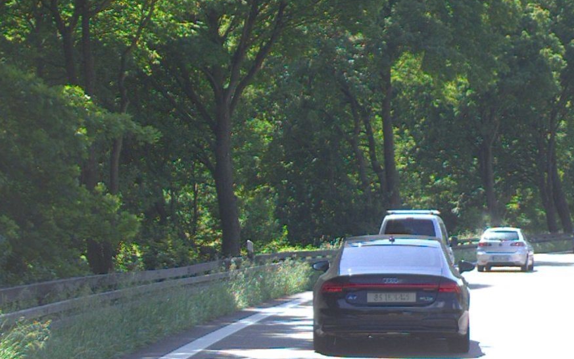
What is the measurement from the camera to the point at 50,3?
168 ft

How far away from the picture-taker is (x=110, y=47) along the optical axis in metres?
49.4

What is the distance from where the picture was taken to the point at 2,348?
18.5 metres

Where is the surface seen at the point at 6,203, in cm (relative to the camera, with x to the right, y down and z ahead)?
(-424, 36, 3426)

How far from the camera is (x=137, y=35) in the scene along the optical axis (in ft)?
179

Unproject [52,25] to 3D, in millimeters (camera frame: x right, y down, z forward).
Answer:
(-5130, -3331, 49541)

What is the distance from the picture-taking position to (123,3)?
1944 inches

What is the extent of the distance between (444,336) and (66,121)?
9662mm

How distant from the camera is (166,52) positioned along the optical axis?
56.0 metres

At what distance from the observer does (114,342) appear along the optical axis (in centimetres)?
2409

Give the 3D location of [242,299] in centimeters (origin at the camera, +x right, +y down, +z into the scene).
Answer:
(-75, 202, 3810)

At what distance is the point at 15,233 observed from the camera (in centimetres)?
3296

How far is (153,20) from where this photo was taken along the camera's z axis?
183 feet

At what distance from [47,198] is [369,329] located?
36.1ft
